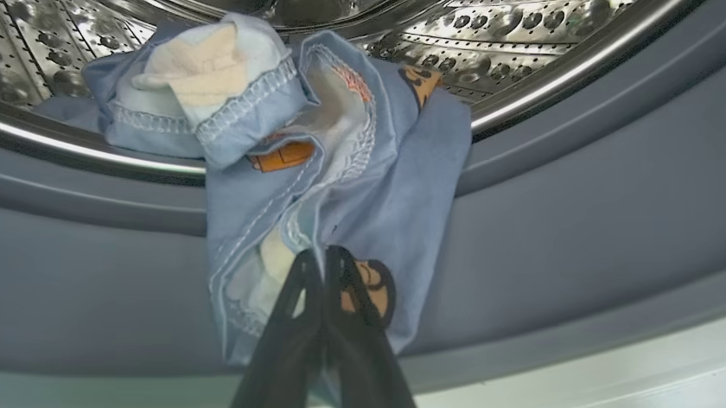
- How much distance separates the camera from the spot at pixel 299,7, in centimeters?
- Its depth is about 37.3 centimeters.
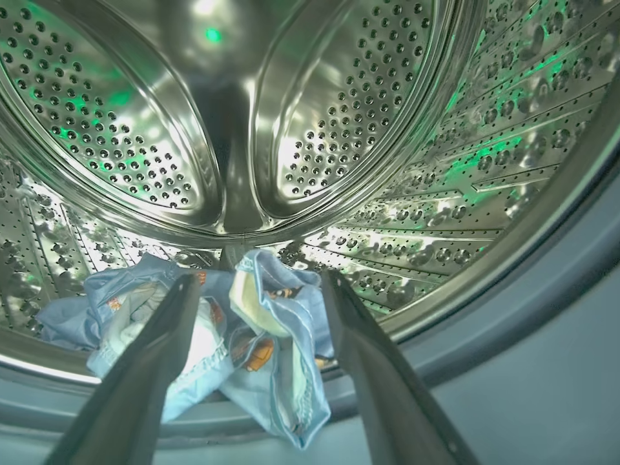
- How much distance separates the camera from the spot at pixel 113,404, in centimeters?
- Its depth is about 5.7 centimeters.
